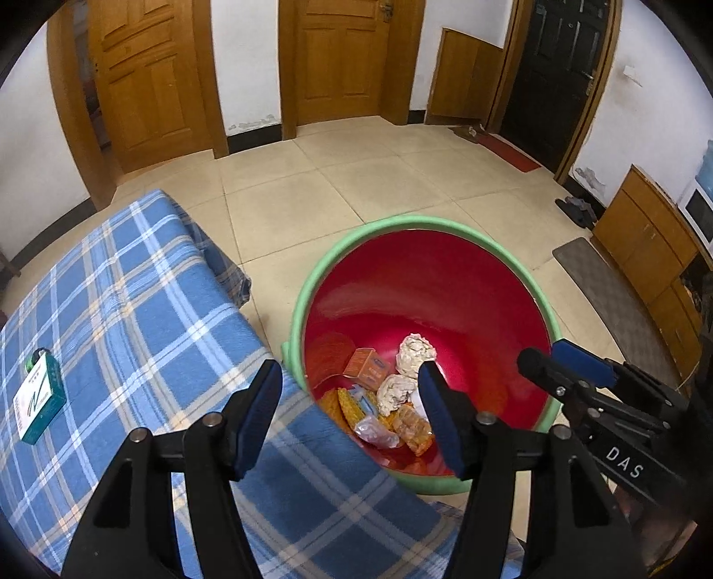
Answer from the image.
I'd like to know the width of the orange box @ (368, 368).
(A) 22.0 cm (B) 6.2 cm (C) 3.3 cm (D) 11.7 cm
B

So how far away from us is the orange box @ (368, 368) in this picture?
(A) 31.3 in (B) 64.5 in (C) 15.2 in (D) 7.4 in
C

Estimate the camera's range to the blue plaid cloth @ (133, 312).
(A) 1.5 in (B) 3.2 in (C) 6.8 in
C

